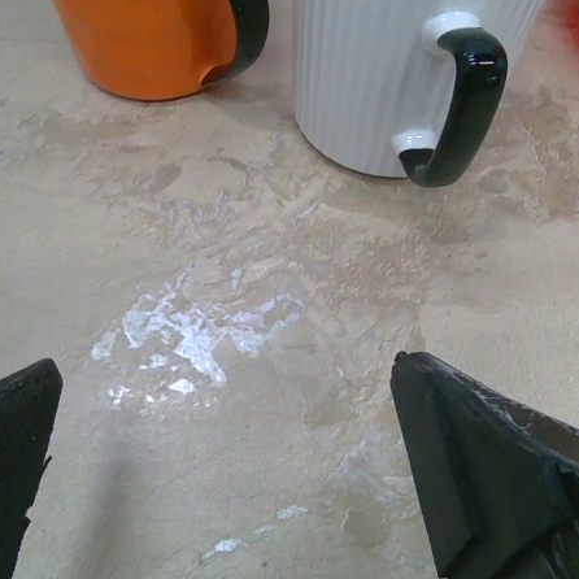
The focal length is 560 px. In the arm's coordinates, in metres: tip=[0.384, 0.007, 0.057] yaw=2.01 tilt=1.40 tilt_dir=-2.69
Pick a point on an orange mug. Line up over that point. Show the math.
Orange mug: pixel (165, 14)
Going straight down, the gripper lands at: (243, 419)
Offset right in the image ≈ -0.031 m
Offset up in the image ≈ 0.141 m
Image right, in the arm's axes = (cos(yaw), sin(yaw)) = (cos(2.01), sin(2.01)) = (-0.425, 0.905)
Image up, in the arm's axes = (-sin(yaw), cos(yaw)) = (-0.905, -0.425)
Move = offset right · image right + offset up · image up = -0.031 · (-0.425, 0.905) + 0.141 · (-0.905, -0.425) = (-0.114, -0.088) m
Target = tip + move = (0.384, 0.007) + (-0.114, -0.088) = (0.270, -0.081) m
Length of the move = √((-0.114)² + (-0.088)²) = 0.144 m
Lined up before the move (within 0.02 m)? 0.144 ≥ 0.02, so no
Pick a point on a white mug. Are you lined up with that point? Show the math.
White mug: pixel (410, 21)
Going straight down, the gripper lands at: (243, 419)
Offset right in the image ≈ 0.051 m
Offset up in the image ≈ 0.093 m
Image right, in the arm's axes = (cos(yaw), sin(yaw)) = (cos(2.01), sin(2.01)) = (-0.425, 0.905)
Image up, in the arm's axes = (-sin(yaw), cos(yaw)) = (-0.905, -0.425)
Move = offset right · image right + offset up · image up = 0.051 · (-0.425, 0.905) + 0.093 · (-0.905, -0.425) = (-0.106, 0.007) m
Target = tip + move = (0.384, 0.007) + (-0.106, 0.007) = (0.278, 0.014) m
Length of the move = √((-0.106)² + 0.007²) = 0.106 m
Lined up (within 0.02 m)? 0.106 ≥ 0.02, so no
